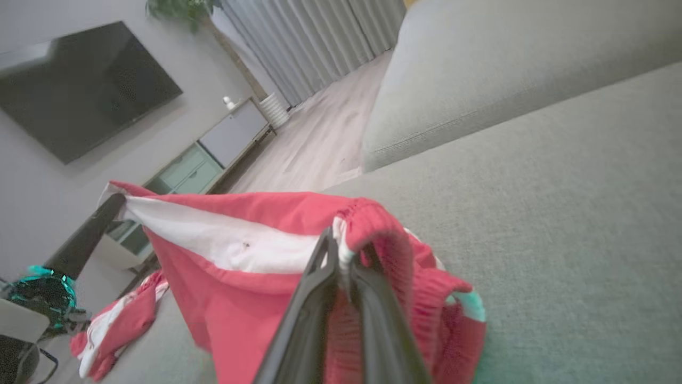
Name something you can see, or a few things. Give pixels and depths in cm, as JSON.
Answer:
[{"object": "garment", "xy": [235, 251], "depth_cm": 18.5}, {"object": "wall television", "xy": [80, 85], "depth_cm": 180.5}, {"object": "cabinet", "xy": [224, 138], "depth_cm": 240.4}]

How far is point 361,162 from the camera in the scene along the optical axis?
558 mm

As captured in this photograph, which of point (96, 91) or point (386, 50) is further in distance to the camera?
point (386, 50)

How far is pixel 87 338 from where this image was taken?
16.27 inches

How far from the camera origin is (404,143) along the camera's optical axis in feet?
1.562

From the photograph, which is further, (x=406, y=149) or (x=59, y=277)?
(x=406, y=149)

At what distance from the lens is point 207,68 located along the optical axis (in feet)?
9.377

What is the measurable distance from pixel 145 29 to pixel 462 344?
11.328 ft

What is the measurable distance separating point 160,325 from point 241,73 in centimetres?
355.0

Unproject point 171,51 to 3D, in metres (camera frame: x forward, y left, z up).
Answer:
(2.547, 1.693, 1.616)

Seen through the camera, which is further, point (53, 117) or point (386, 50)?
point (386, 50)

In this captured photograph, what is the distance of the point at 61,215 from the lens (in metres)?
1.644

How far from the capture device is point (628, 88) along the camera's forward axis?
0.221 meters

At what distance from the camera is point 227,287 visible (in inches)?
7.54

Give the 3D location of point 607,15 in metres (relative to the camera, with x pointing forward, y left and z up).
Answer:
(0.360, -0.396, 0.295)

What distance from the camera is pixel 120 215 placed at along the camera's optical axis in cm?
23.9

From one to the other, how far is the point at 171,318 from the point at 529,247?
0.427 meters

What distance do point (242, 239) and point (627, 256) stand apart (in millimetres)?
222
